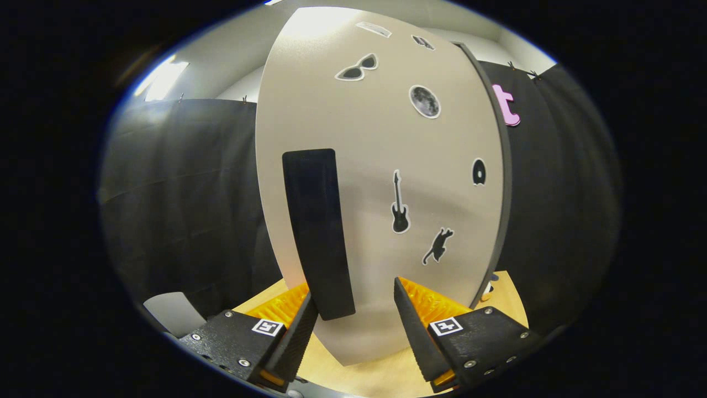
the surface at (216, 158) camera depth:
31.0 inches
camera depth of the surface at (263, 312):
3.5 inches
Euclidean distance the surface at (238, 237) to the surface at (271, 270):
12.7 inches
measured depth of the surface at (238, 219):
35.8 inches
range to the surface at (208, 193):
30.0 inches
